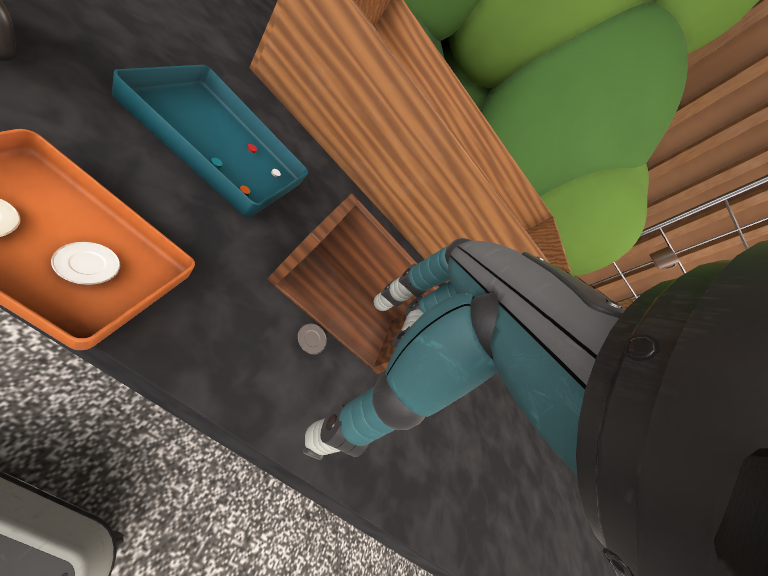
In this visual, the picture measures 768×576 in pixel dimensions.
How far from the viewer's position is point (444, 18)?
1119mm

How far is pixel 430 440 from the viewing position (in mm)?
472

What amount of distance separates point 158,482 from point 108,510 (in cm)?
10.2

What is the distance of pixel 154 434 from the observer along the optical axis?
0.827m

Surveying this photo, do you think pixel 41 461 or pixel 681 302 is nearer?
pixel 681 302

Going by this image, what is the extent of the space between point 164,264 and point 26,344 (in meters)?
0.816

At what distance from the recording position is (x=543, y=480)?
25.78 inches

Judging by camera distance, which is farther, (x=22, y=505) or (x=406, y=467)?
(x=22, y=505)

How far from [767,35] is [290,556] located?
9.530 ft

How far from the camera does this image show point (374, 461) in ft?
1.271

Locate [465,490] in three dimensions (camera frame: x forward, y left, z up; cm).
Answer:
(47.8, -13.5, -33.6)

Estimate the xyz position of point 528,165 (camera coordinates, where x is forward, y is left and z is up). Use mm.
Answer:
(1226, -615, 522)

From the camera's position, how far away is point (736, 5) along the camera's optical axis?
3.513ft

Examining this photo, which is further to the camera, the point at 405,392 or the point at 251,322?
the point at 251,322

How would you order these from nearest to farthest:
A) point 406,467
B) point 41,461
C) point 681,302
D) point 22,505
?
point 681,302, point 406,467, point 22,505, point 41,461

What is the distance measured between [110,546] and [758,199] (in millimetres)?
3058

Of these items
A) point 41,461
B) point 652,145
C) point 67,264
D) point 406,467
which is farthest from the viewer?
point 652,145

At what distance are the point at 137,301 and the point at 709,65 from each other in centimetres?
244.4

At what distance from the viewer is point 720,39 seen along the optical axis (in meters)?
1.334

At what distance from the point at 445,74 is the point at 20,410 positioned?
142.0 centimetres

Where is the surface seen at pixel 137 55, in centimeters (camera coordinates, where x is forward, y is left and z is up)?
(40.5, 34.7, 32.7)

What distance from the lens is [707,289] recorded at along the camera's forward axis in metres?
0.036

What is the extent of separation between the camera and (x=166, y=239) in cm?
30.2
